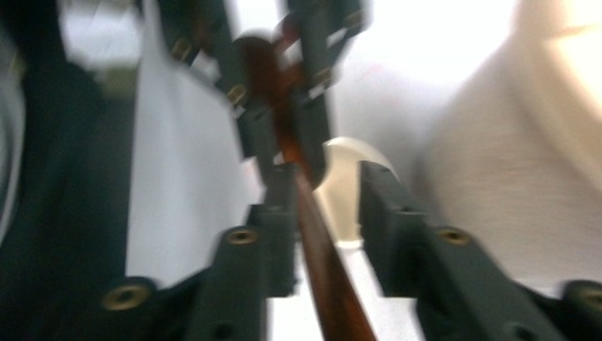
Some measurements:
How far does the surface at (x=564, y=232) lie from the point of view of this shot?
=> 15.0 centimeters
How far does the surface at (x=321, y=237) lie from the point of view of this shot?
=> 9.3 centimeters
How far does the surface at (x=16, y=290) lie from the point of view of this shot?
=> 23.4 centimeters
How far does the surface at (x=462, y=222) lie from the point of view of this shot?
=> 20.7 centimeters
How far does the surface at (x=405, y=320) lie from the point of view of this shot?
=> 20.8 centimeters
